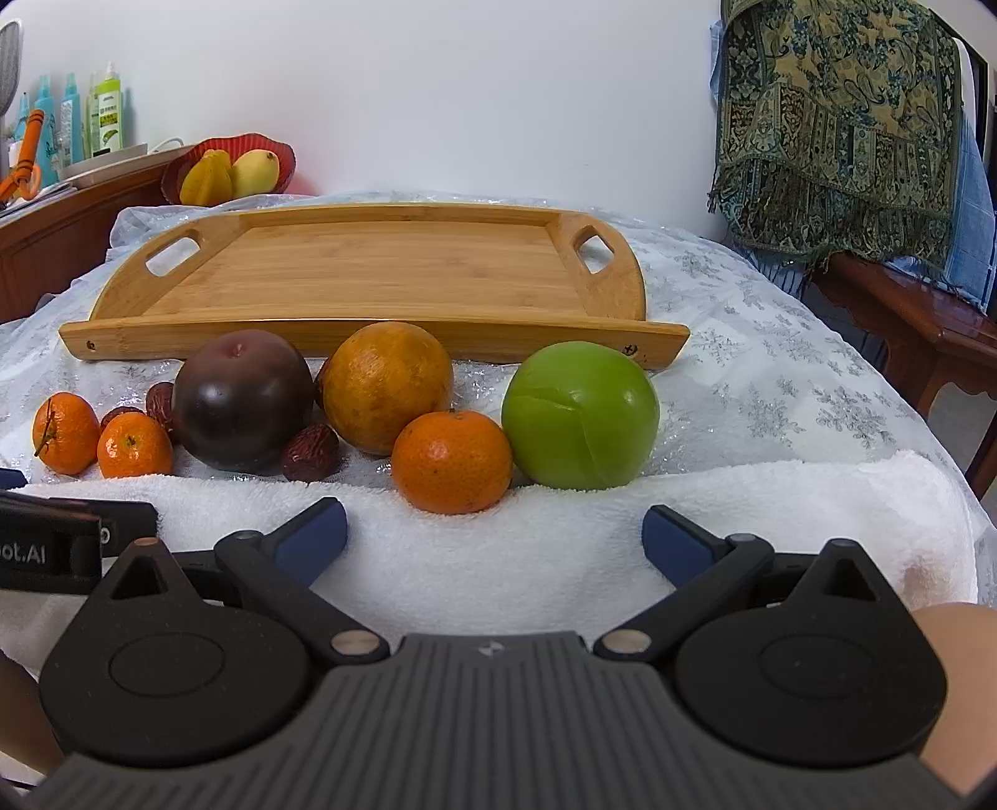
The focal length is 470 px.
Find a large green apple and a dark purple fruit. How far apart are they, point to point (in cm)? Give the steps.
Large green apple: at (579, 409), depth ≈ 14.8 cm
Dark purple fruit: at (243, 395), depth ≈ 15.8 cm
Offset across the image ≈ 12.3 cm
Depth offset = 15.8 − 14.8 = 1.0 cm
Distance = √(offset across the image² + depth offset²) = √(12.3² + 1.0²) = 12.3 cm
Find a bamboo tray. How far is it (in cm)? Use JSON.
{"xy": [500, 282], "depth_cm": 30.1}
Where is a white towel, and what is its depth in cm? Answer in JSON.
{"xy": [545, 561], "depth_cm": 13.7}
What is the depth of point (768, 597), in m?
0.075
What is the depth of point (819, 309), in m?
0.606
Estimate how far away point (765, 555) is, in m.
0.077
